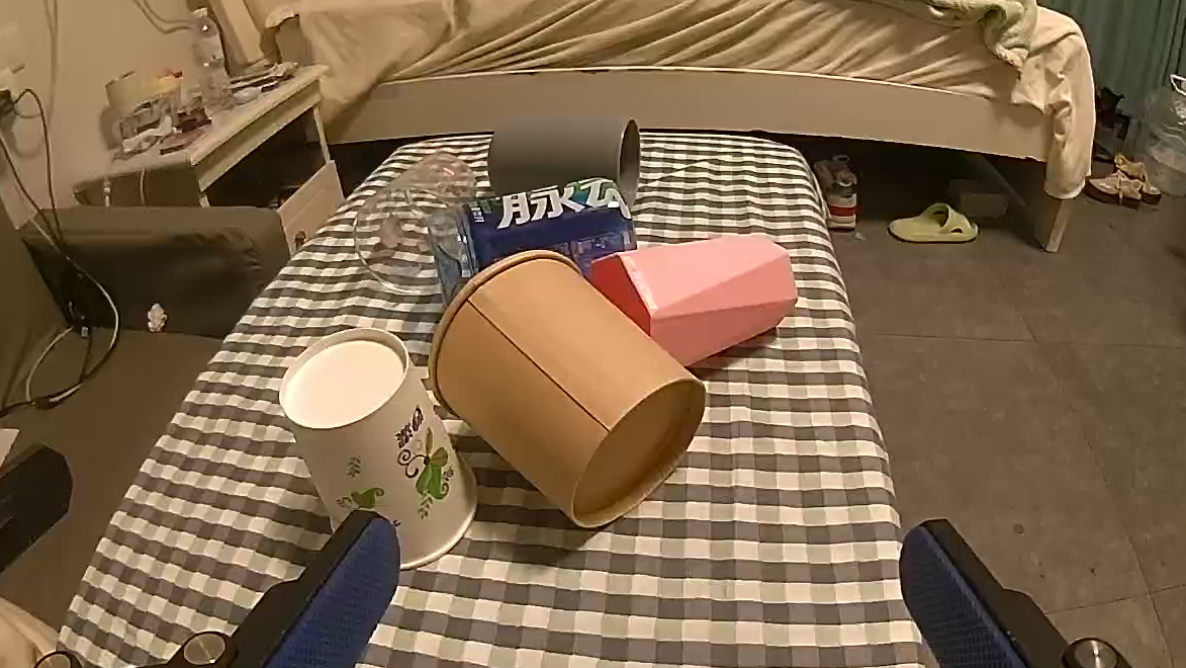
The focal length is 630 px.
Prompt: If a marble started at the bottle at pixel (x=205, y=38) and rolled straight toward the left edge of the photo, would it cross the photo's centre line?
1: yes
2: no
Response: 2: no

Prompt: Gust hitting the paper cup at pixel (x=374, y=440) on its outward-facing side: would it move left or right in the photo?
1: left
2: right
Response: 2: right

Prompt: Sweeping a ruler's edge top-to-bottom across the picture, which object does it meet first, the bottle at pixel (x=205, y=38) or the paper cup?
1: the paper cup
2: the bottle
Response: 2: the bottle

Prompt: A puck slides from the paper cup horizontally toward the left border of the image. Will it go over the image's central vertical line?
1: no
2: yes
Response: 1: no

